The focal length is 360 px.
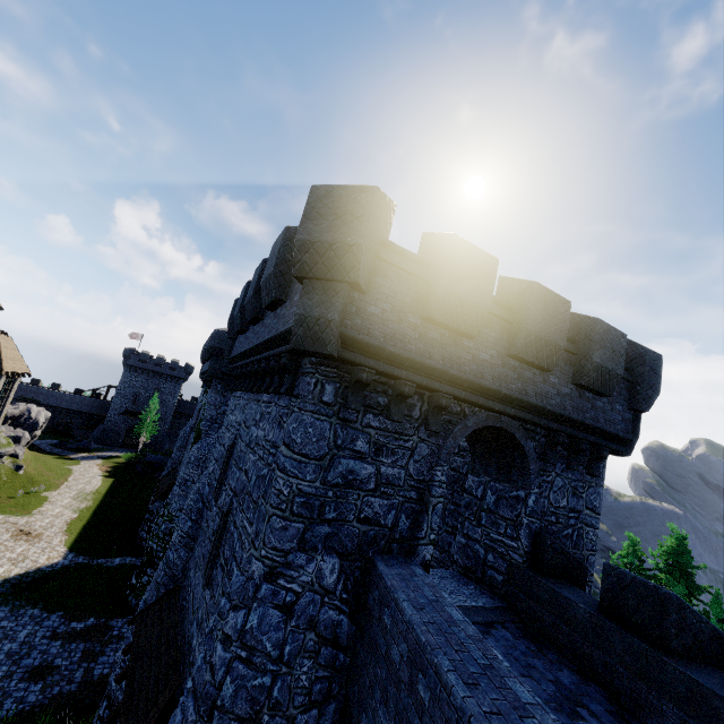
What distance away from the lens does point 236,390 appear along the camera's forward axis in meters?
13.7

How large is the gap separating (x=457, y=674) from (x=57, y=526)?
34954 mm

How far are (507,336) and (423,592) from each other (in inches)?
223

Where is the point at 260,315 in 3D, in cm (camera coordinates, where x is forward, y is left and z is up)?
(1073, 300, 139)

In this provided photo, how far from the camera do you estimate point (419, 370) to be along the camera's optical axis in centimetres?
746

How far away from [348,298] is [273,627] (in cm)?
565

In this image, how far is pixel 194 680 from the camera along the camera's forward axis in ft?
20.5

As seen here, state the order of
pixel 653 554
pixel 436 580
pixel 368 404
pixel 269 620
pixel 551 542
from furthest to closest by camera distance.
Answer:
pixel 653 554 > pixel 436 580 > pixel 551 542 > pixel 368 404 > pixel 269 620

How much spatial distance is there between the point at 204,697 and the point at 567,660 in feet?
21.7

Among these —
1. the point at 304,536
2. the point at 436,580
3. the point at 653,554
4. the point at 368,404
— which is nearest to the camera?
the point at 304,536

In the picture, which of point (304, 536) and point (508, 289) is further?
point (508, 289)

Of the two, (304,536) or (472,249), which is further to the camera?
(472,249)

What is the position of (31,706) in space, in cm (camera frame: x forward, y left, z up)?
(1354, 1238, -1288)

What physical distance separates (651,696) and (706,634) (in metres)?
1.38

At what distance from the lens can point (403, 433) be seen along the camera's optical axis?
7680mm

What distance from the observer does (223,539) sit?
9078 mm

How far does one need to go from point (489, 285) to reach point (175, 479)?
25.6 meters

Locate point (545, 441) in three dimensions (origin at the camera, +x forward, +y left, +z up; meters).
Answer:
(9.69, -4.92, -2.13)

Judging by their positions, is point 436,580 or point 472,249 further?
point 436,580

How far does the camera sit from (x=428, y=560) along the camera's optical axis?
24.7 ft

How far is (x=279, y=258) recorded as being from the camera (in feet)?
28.0

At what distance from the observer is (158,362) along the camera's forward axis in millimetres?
66812

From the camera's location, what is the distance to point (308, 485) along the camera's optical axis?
6.67 metres
